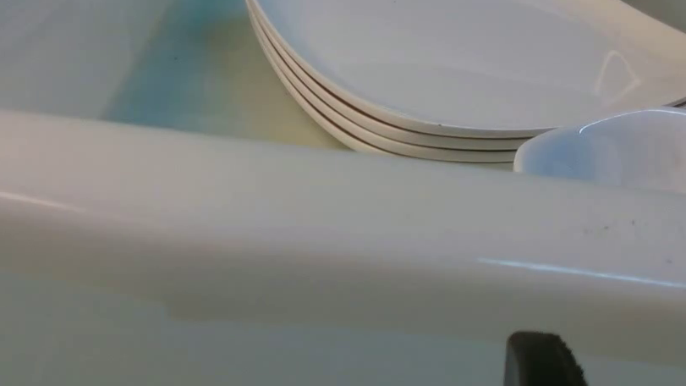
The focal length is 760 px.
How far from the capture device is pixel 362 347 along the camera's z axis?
0.522 feet

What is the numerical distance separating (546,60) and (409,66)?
82mm

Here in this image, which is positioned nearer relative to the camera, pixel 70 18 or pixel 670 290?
pixel 670 290

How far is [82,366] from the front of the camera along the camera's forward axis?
0.176 m

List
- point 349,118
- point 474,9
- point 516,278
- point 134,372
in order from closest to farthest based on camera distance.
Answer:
point 516,278
point 134,372
point 349,118
point 474,9

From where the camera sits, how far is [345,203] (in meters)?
0.139

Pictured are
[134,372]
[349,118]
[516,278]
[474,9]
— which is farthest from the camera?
[474,9]

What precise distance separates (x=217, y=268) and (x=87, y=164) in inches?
1.16

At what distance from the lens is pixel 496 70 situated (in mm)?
410

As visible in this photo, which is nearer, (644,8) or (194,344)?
(194,344)

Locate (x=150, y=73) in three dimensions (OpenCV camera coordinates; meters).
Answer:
(-0.112, -0.070, 0.446)

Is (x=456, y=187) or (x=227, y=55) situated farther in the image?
(x=227, y=55)

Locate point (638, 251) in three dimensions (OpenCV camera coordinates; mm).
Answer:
(54, 11, 139)

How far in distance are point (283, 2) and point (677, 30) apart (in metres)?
0.237

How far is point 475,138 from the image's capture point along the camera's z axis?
34.5 cm

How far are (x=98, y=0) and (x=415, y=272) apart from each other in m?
0.318

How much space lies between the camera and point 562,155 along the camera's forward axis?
0.957 ft

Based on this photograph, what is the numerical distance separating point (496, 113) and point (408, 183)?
0.241m

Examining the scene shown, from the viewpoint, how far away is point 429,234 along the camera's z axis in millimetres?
137

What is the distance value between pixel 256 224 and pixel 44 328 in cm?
6.6

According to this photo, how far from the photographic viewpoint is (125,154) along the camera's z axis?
0.457ft

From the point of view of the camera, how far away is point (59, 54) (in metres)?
0.359

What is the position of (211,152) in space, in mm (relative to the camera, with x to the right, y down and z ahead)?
(-25, -7, 142)
